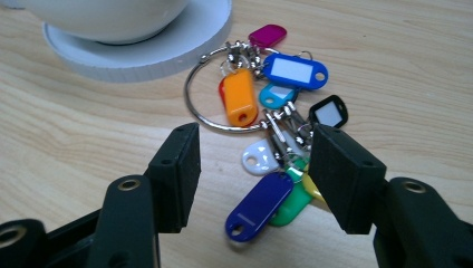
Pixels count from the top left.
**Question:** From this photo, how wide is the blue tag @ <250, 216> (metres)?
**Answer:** 0.017 meters.

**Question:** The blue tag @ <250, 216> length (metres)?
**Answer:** 0.046 meters.

